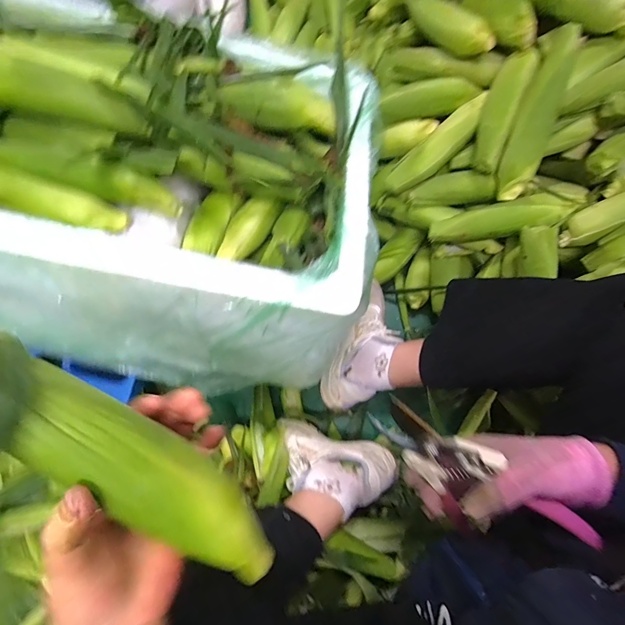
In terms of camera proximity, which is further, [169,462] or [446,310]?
[446,310]

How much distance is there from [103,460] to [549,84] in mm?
720

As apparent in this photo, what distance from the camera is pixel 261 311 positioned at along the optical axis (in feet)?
1.183

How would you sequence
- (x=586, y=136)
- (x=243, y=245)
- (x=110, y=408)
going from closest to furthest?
(x=110, y=408) → (x=243, y=245) → (x=586, y=136)

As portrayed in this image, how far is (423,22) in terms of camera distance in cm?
65.7

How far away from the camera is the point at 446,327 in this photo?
67.5 centimetres

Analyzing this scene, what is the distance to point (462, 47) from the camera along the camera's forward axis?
57.9cm

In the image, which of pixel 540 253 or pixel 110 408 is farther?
pixel 540 253

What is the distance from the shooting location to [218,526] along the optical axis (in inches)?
9.16

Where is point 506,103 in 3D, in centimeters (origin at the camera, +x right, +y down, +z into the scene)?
(31.8, -34.2, 56.7)

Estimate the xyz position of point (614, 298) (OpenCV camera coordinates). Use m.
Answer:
(0.383, -0.018, 0.440)

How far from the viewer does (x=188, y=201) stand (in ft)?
1.688

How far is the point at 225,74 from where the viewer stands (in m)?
0.514

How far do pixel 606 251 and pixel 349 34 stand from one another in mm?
757

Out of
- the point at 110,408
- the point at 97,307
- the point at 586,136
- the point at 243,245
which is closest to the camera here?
the point at 110,408

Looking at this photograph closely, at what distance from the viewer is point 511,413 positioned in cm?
65.2

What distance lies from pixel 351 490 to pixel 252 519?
32.3cm

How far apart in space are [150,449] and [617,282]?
54.9cm

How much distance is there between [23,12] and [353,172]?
21.15 inches

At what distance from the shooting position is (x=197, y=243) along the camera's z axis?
50.0cm

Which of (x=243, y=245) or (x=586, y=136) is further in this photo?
(x=586, y=136)

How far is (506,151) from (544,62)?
128 mm

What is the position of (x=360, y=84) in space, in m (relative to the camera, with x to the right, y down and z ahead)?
(0.076, -0.358, 0.542)
